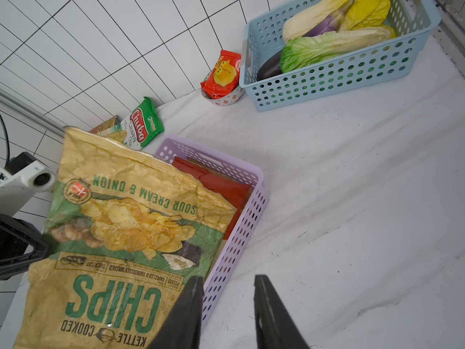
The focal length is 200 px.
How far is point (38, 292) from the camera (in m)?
0.226
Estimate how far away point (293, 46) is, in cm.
34.4
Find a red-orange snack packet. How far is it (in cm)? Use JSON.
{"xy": [222, 81], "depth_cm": 46.4}
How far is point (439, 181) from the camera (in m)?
0.260
